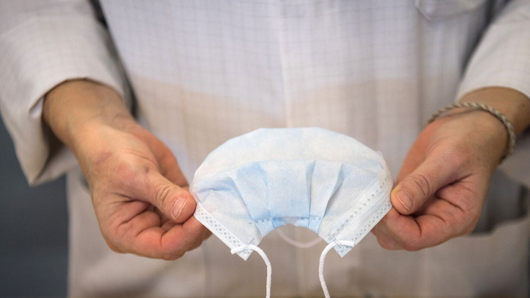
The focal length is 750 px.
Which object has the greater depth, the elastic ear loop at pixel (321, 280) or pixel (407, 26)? pixel (407, 26)
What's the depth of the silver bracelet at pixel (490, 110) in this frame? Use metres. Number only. 0.641
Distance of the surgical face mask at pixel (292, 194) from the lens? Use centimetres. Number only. 57.3
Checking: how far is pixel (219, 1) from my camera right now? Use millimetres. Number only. 656
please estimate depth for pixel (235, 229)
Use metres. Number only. 0.570
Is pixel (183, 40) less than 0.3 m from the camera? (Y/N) N
